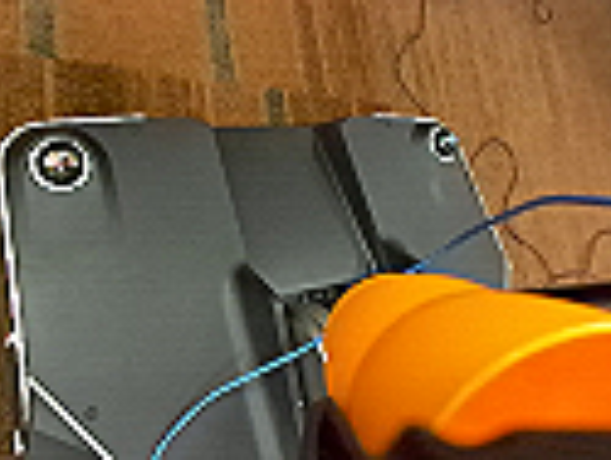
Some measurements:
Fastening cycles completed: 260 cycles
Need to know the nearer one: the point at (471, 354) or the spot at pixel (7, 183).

the point at (471, 354)

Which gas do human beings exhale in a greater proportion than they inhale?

Human beings exhale a greater proportion of carbon dioxide than they inhale.

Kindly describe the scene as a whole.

A dark grey, moulded panel with screw-like fittings at its two upper corners lies against a brown, wood-grained surface. A rounded orange object extends in from the lower right, with a dark blue strand and a light blue strand near it. A thin, curling dark line, resembling a thread or wire, runs across the wood at the upper right.

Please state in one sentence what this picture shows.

The picture shows a dark grey panel with screws in its upper corners on a wooden surface, with a smooth orange object in front of it and thin blue strands nearby.

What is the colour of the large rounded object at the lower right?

Orange

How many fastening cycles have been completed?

260 cycles

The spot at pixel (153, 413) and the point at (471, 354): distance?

33.4 centimetres

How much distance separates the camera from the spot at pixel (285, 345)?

43.1 centimetres

